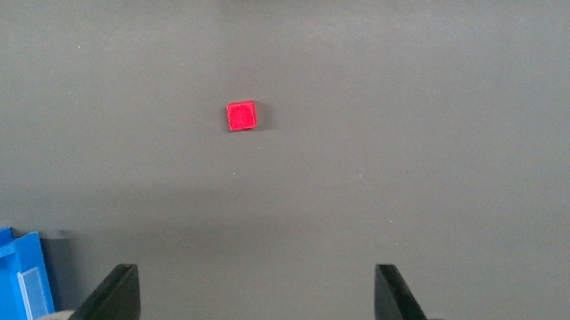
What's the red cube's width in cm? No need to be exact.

roughly 4 cm

